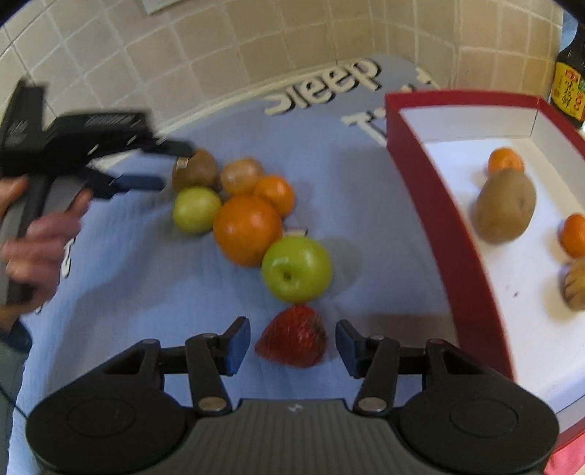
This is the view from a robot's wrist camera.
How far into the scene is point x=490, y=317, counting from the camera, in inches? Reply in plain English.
I'd say 4.5 inches.
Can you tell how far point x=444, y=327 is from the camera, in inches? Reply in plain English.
Roughly 6.7 inches from the viewpoint.
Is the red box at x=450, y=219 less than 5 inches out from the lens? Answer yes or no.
No.
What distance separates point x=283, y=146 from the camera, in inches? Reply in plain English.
Around 11.7 inches.
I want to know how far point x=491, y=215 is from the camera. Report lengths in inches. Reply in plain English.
Its depth is about 7.0 inches.
